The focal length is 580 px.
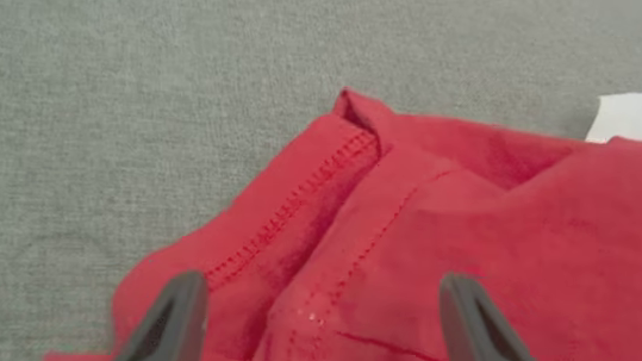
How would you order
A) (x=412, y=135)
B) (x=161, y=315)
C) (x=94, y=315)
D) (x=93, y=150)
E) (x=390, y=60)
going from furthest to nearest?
(x=390, y=60) → (x=412, y=135) → (x=93, y=150) → (x=94, y=315) → (x=161, y=315)

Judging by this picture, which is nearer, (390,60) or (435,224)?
(435,224)

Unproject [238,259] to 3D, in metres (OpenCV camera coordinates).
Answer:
(-0.022, 0.021, 0.151)

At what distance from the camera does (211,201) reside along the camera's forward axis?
0.169 meters

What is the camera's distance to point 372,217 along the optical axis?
0.500 feet

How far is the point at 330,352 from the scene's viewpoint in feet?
0.420

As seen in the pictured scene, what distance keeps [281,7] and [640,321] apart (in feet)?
0.553

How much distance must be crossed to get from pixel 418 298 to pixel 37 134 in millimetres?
116

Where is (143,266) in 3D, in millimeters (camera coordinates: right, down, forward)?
(-45, 21, 142)

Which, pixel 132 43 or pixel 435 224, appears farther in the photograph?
pixel 132 43

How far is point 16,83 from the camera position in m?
0.173

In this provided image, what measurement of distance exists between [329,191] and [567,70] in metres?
0.167

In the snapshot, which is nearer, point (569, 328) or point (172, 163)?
point (569, 328)

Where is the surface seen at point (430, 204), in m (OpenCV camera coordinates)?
(0.030, 0.007, 0.158)

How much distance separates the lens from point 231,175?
0.177 meters

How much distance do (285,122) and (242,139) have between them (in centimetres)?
1.8

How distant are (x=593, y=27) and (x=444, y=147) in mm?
181

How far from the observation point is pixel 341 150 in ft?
0.573

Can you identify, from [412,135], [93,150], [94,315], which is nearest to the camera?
[94,315]

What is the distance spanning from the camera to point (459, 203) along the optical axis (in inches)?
6.33

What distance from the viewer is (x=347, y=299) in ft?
0.450

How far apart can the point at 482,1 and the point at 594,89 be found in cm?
6.8

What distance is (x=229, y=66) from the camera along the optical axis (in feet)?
0.676
